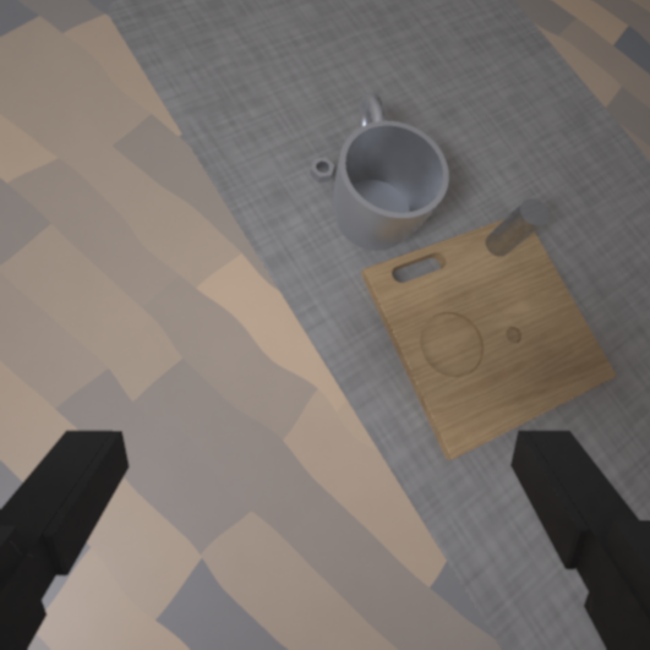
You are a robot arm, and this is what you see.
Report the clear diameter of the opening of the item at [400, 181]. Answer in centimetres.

6.4

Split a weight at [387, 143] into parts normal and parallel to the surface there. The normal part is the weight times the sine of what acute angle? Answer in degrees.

2

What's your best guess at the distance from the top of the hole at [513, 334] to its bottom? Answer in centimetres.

0.4

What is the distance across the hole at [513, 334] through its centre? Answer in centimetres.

1.2

